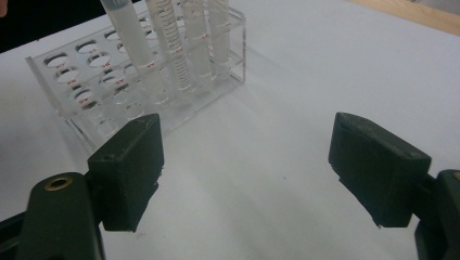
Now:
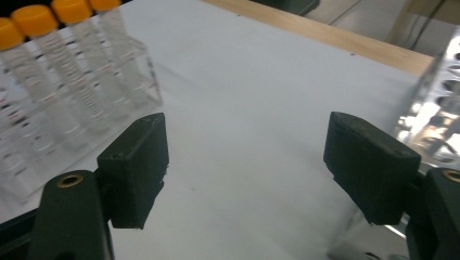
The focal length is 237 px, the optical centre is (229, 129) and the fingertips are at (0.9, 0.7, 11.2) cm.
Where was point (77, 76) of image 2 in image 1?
[177, 44]
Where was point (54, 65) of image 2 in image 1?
[158, 30]
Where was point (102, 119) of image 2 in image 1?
[188, 94]
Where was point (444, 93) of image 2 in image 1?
out of view
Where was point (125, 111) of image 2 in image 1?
[208, 87]
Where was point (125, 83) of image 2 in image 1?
[214, 58]
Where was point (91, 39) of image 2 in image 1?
[196, 4]
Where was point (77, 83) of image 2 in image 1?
[175, 53]
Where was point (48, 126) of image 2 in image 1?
[140, 96]
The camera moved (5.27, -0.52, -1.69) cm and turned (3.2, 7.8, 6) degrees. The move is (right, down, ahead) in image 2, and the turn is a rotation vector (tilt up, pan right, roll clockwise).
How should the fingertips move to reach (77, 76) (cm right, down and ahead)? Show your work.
In image 1: (177, 44)
Lens distortion: small
Corrected for the turn = (177, 44) rotated by (-3.2, -7.8, -6) degrees = (135, 63)
Shift in x = 135 - 77 = 58 px
Pixels from centre = 135 - 229 = -94 px
Depth = (focal length × move right - pixels from centre × move ahead) / shift = (237 × 5.27 - (-94) × (-1.69)) / 58 = (1248.99 - 158.86) / 58 = 1090.13 / 58 = 18.8 cm
Right of the camera ≈ -12.2 cm
Down from the camera ≈ -4.3 cm
From the fingertips = (right, down, depth) - fingertips = (-12.2, -4.3, 18.8) - (0.9, 0.7, 11.2) = (-13.1, -5.0, 7.6) cm
Between the fingers? no
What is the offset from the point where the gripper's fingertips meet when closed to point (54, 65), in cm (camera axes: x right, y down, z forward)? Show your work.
In image 1: (158, 30)
Lens distortion: small
Corrected for the turn = (158, 30) rotated by (-3.2, -7.8, -6) degrees = (113, 50)
Shift in x = 113 - 54 = 59 px
Pixels from centre = 113 - 229 = -116 px
Depth = (focal length × move right - pixels from centre × move ahead) / shift = (237 × 5.27 - (-116) × (-1.69)) / 59 = (1248.99 - 196.04) / 59 = 1052.95 / 59 = 17.8 cm
Right of the camera ≈ -13.3 cm
Down from the camera ≈ -4.9 cm
From the fingertips = (right, down, depth) - fingertips = (-13.3, -4.9, 17.8) - (0.9, 0.7, 11.2) = (-14.2, -5.6, 6.6) cm
Between the fingers? no
